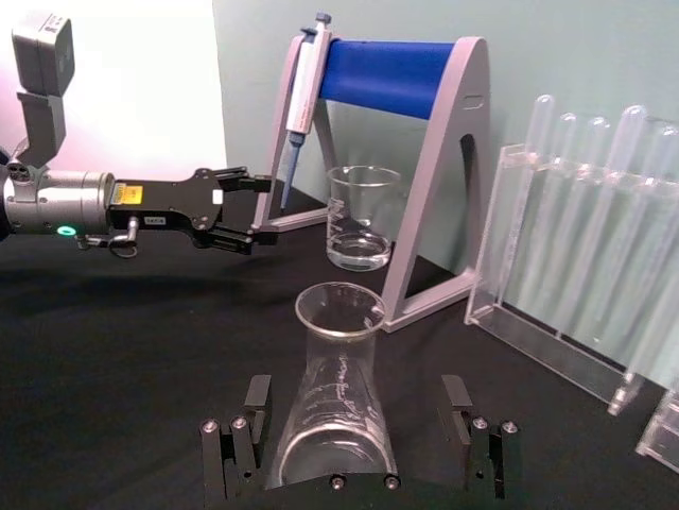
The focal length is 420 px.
Which is the closer of the two, pixel <152, 29> or pixel <353, 160>? pixel <353, 160>
Is pixel <229, 218> more than 40 centimetres from where the picture was taken? yes
Work out how far pixel <535, 74> is from the camera's viewpoint. ~39.9 centimetres
What's the depth of pixel <75, 478> in this frame? ~27.1 centimetres
Which would the camera see as farther away: pixel <354, 45> or pixel <90, 349>? pixel <354, 45>
